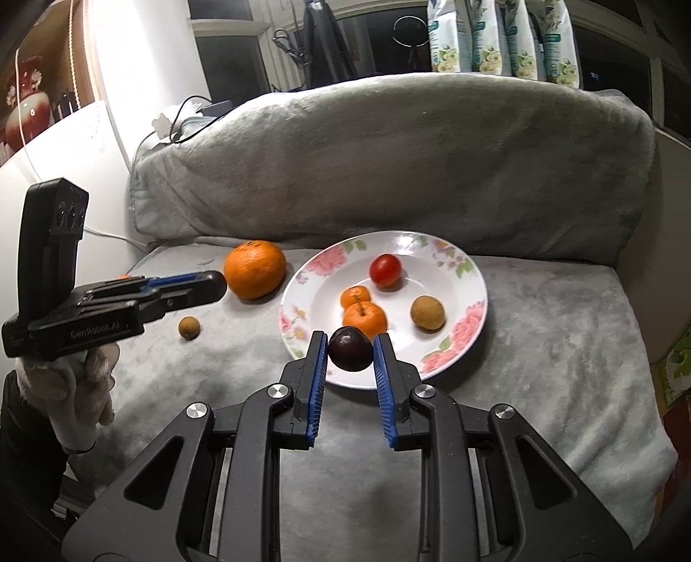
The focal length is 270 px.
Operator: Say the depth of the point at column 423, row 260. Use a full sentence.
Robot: The photo places the point at column 423, row 260 at a depth of 25.9 cm.
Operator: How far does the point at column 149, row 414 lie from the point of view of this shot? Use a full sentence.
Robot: The point at column 149, row 414 has a depth from the camera of 18.6 cm.
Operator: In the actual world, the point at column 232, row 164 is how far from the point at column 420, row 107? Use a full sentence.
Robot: Taking depth into account, the point at column 232, row 164 and the point at column 420, row 107 are 23.0 cm apart.
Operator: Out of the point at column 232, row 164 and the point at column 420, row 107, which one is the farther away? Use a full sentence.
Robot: Ranking the point at column 232, row 164 and the point at column 420, row 107 by depth, the farther comes out as the point at column 232, row 164.
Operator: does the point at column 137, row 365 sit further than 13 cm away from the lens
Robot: Yep.
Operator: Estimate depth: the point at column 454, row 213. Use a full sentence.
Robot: From where the picture was taken, the point at column 454, row 213 is about 25.8 cm away.
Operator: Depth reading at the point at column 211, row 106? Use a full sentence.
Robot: The camera sees the point at column 211, row 106 at a depth of 36.2 cm.
